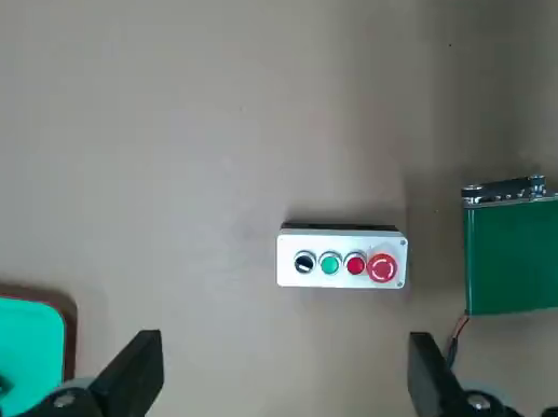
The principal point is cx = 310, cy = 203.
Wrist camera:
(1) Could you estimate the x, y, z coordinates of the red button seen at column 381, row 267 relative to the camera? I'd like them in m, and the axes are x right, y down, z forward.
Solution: (0.090, 0.082, 0.530)
